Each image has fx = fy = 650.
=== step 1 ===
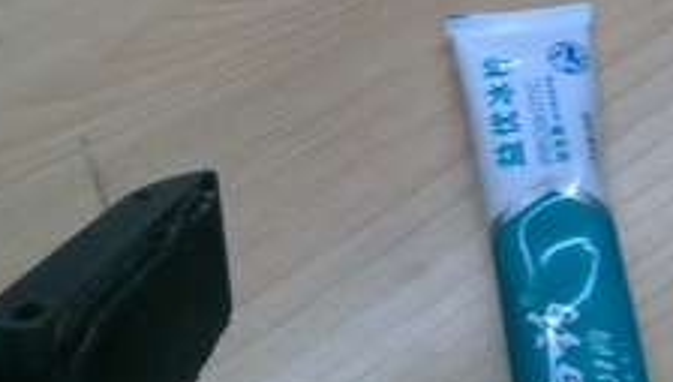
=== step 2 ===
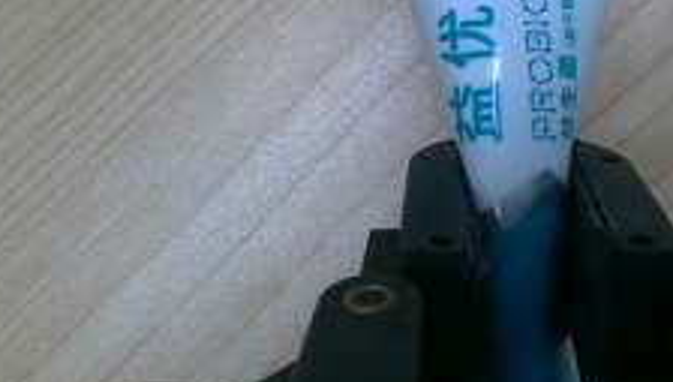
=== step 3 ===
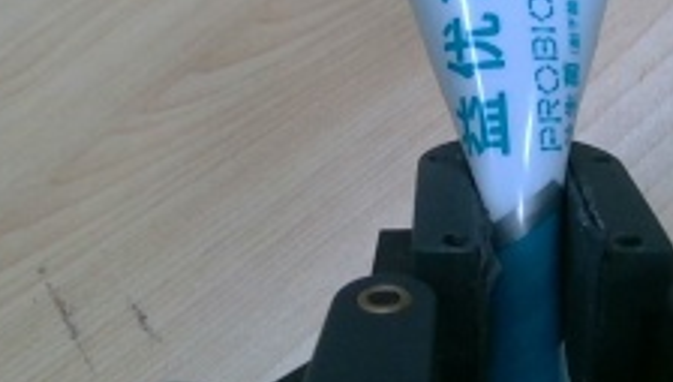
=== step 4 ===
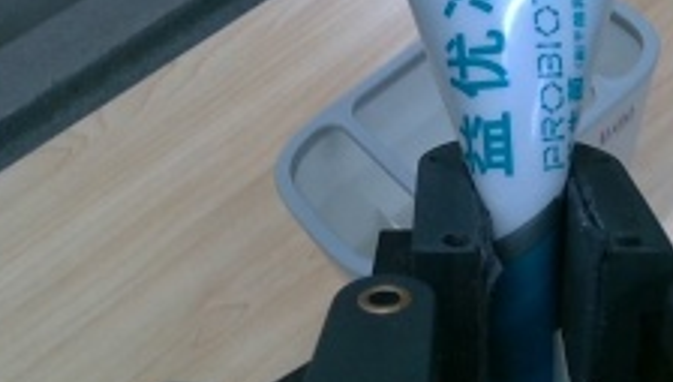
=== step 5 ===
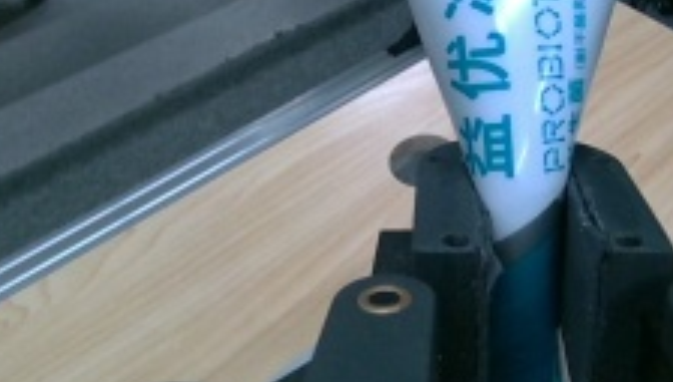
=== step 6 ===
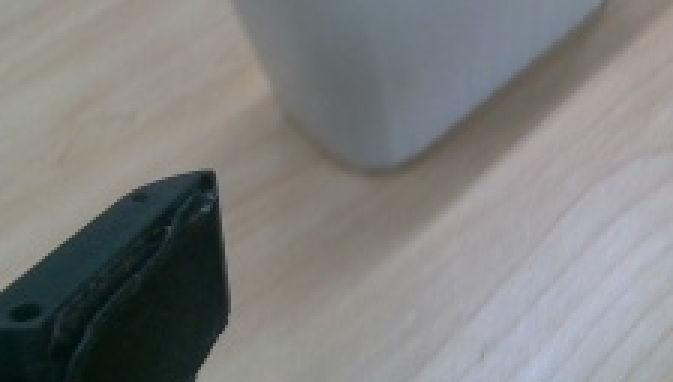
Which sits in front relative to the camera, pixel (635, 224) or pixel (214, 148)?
Pixel (635, 224)
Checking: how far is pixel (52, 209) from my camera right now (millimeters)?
About 256 millimeters
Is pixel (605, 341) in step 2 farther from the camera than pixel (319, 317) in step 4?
No
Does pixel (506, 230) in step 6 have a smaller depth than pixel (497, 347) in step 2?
No
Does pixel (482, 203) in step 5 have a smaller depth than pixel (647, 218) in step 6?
Yes
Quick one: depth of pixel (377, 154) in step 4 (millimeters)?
About 239 millimeters
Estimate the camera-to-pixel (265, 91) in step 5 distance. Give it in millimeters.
About 1466 millimeters
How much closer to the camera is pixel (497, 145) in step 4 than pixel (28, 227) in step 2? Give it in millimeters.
48 millimeters
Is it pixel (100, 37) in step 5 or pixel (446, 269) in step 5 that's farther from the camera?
Pixel (100, 37) in step 5
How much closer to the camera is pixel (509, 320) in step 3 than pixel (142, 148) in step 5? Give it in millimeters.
1309 millimeters
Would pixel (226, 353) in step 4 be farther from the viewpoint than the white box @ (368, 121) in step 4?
Yes
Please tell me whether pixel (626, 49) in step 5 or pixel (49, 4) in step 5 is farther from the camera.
Pixel (49, 4) in step 5
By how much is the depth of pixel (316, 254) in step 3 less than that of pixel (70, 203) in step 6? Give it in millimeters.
36 millimeters
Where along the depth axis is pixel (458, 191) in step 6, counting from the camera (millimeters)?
About 227 millimeters
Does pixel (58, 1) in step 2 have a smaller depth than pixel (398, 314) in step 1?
Yes
